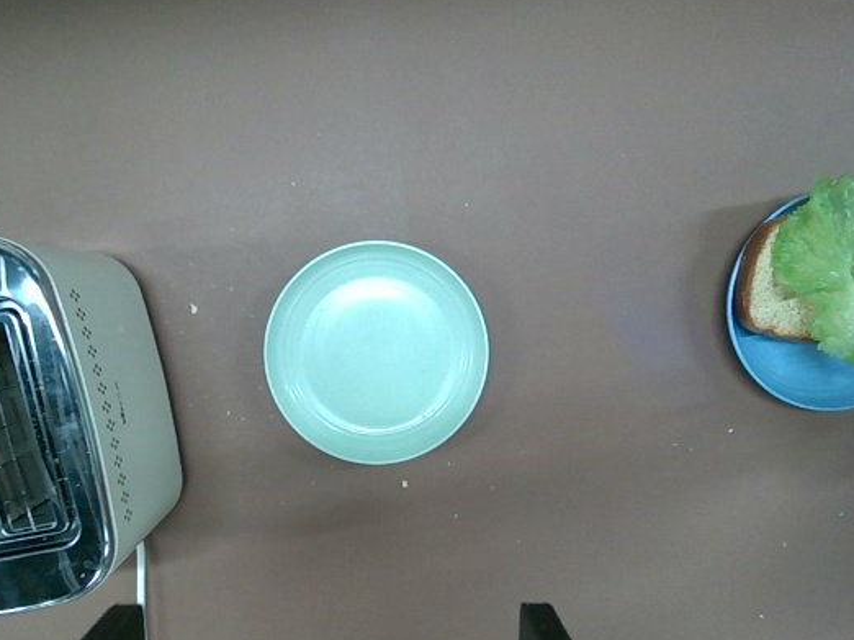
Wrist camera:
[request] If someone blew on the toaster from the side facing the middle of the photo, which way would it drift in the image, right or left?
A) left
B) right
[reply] A)
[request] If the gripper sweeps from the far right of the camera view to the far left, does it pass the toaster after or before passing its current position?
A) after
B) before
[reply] A)
